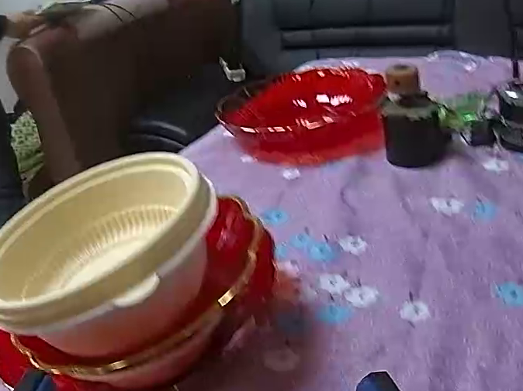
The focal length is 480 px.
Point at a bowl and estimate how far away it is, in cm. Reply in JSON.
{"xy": [72, 261], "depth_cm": 31.9}
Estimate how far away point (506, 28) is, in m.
1.095
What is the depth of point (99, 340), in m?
0.229
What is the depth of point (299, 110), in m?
0.592
